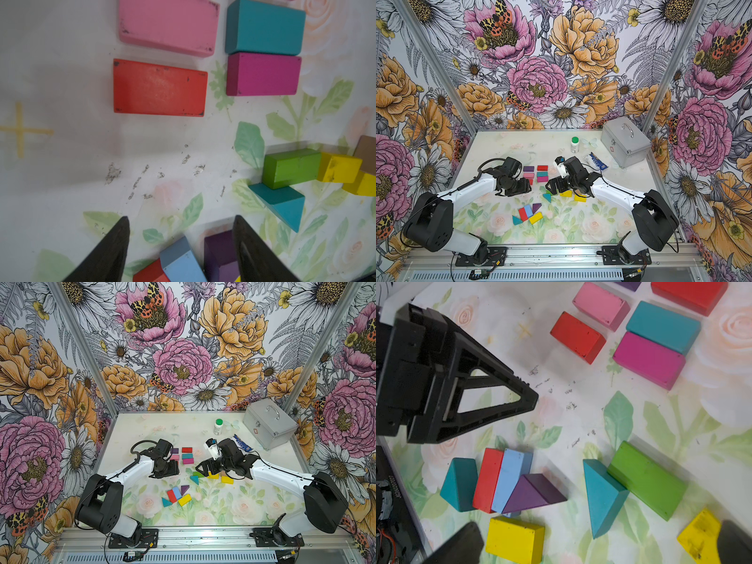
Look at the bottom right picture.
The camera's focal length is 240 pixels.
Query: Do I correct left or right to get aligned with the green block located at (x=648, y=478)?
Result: Right
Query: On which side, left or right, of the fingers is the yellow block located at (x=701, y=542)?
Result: Right
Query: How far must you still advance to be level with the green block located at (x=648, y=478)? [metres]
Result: Approximately 0.081 metres
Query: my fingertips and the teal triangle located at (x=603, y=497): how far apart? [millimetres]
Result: Approximately 97 millimetres
